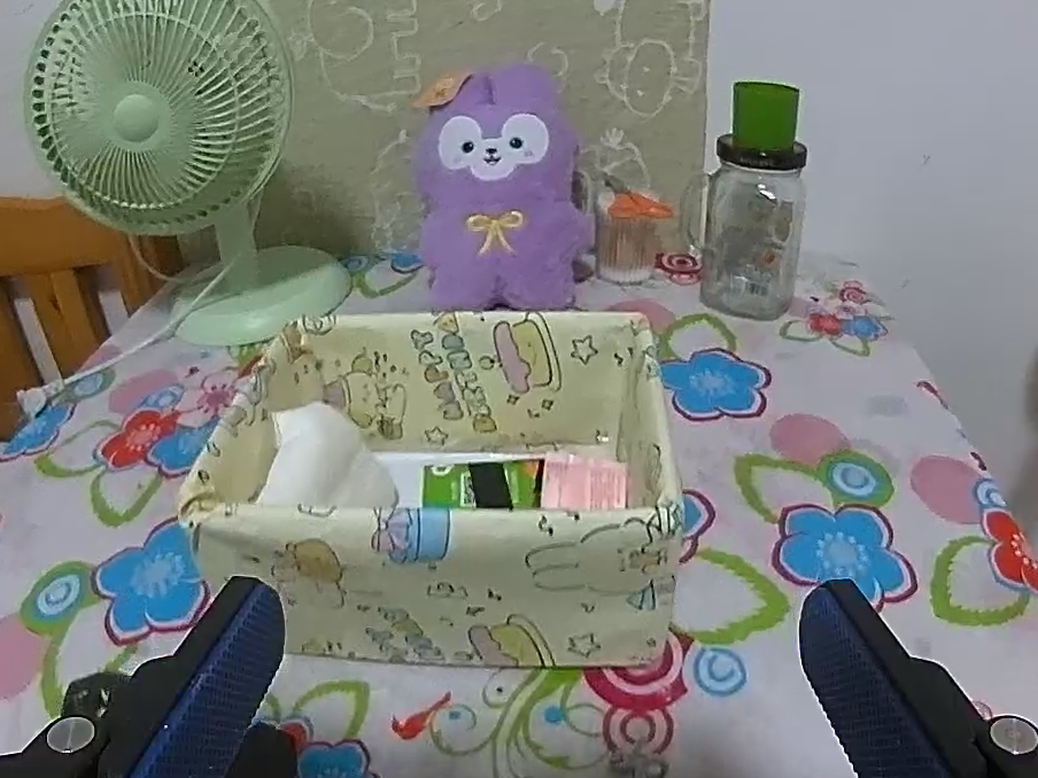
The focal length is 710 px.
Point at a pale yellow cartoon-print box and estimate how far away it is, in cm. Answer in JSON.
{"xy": [370, 583], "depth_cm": 25.7}
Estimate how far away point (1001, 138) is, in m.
0.575
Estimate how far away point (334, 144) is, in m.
0.640
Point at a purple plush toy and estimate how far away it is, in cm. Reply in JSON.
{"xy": [503, 236], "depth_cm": 54.4}
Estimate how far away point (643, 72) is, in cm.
58.8
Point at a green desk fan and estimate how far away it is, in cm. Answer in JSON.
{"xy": [159, 70], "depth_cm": 39.0}
